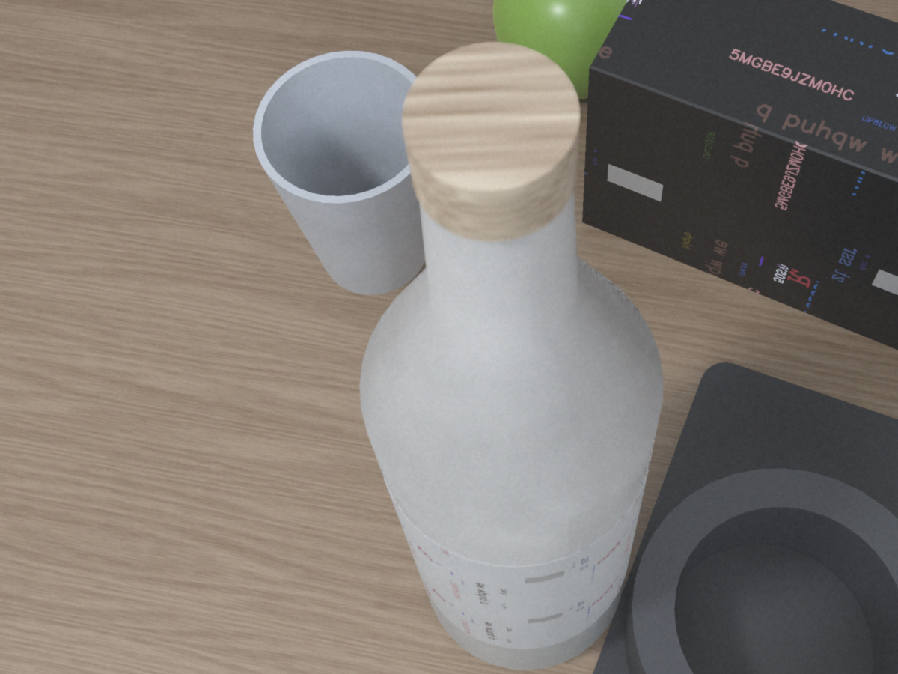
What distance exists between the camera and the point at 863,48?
1.451 ft

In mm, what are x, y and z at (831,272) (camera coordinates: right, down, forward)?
(147, -25, 486)

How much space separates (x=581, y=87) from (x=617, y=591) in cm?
22.2

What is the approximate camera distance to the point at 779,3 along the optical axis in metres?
0.453

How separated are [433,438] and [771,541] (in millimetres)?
233

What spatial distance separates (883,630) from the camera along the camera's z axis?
447 millimetres

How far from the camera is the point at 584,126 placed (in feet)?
1.865

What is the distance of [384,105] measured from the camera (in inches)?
19.62

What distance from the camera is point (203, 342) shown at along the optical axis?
0.537m

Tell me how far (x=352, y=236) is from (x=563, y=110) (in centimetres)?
27.5

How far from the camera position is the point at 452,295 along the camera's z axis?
24.7cm

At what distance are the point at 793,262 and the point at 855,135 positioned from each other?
0.076 m

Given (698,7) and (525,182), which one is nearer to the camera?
(525,182)

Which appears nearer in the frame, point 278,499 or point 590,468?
point 590,468

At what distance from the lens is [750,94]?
17.23 inches

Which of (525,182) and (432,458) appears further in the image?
(432,458)

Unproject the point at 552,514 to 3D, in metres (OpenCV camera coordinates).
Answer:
(0.024, 0.042, 0.299)

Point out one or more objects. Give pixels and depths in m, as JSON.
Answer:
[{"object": "bottle", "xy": [509, 371], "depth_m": 0.266}]
